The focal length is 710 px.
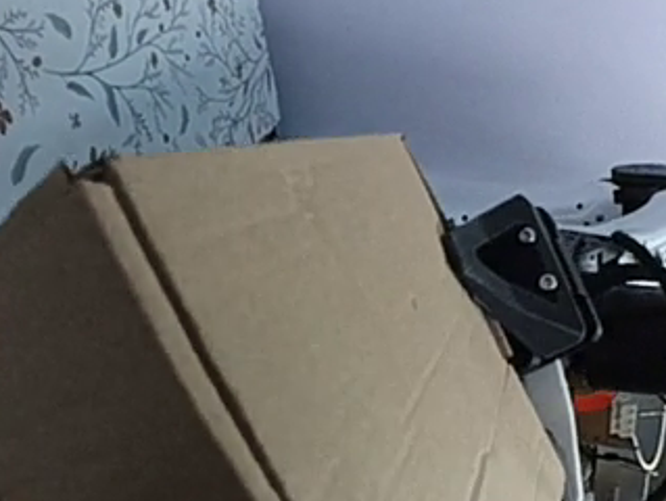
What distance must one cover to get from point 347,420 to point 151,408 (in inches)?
1.50

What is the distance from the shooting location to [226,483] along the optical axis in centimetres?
8.1

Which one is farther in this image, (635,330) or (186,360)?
(635,330)

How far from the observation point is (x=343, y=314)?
0.13 metres

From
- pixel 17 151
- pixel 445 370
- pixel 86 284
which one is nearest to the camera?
pixel 86 284

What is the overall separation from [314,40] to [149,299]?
74.1cm

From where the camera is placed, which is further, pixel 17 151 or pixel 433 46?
pixel 433 46

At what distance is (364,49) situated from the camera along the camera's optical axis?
77.6 centimetres

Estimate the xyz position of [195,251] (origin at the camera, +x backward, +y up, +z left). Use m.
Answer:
(-0.093, 0.000, 0.018)

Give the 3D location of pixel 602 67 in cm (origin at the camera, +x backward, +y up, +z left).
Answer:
(-73.7, 20.4, -30.0)

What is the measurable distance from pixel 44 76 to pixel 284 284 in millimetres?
294

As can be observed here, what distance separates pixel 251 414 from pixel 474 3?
2.400 feet

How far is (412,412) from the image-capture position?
13.8 centimetres

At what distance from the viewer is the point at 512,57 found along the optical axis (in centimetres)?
75.1

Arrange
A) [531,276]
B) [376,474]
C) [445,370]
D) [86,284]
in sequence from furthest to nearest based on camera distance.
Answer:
[531,276]
[445,370]
[376,474]
[86,284]

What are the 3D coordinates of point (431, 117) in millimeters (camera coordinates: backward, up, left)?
(-792, 150, -111)

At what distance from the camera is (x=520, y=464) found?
196mm

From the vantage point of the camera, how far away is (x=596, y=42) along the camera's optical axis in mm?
728

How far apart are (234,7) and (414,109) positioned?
0.24m

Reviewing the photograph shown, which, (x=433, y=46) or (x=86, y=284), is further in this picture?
(x=433, y=46)

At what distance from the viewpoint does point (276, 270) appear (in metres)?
0.11

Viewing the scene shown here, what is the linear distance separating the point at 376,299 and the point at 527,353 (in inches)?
5.44

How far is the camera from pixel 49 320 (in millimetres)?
84
